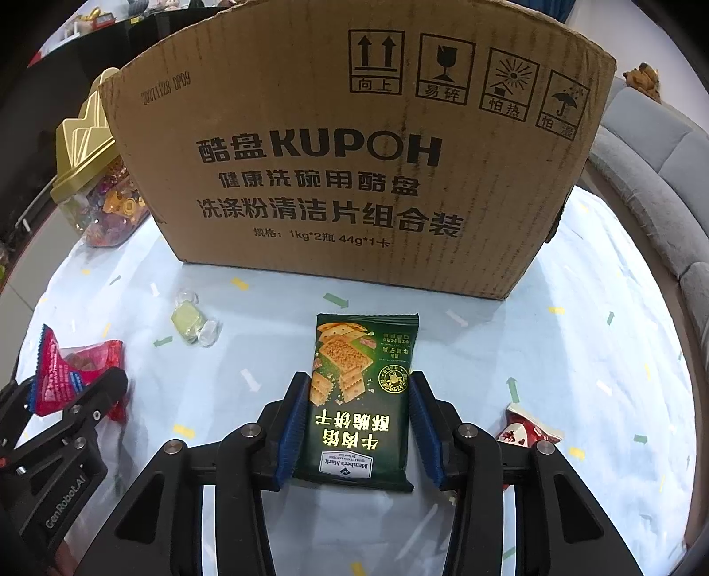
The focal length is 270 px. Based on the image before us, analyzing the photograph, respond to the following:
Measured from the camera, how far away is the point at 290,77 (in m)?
0.065

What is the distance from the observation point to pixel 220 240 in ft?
0.473

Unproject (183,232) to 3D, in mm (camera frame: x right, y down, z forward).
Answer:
(-110, -45, 142)

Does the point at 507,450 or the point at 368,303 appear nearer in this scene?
the point at 507,450

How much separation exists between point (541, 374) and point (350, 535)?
126 mm

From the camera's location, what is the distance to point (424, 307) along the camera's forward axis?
0.150 m

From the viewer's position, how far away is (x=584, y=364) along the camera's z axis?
0.123m

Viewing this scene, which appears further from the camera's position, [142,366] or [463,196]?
[142,366]

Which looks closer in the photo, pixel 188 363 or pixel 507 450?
pixel 507 450

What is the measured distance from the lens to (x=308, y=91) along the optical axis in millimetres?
70

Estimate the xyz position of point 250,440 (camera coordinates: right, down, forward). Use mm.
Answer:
(-32, 40, 69)

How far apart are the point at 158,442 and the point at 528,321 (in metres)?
0.222

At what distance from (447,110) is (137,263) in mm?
247

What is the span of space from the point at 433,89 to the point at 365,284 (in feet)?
0.369

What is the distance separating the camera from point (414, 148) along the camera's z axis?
0.275ft

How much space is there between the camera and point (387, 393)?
10.9 centimetres

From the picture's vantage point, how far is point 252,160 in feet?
0.316
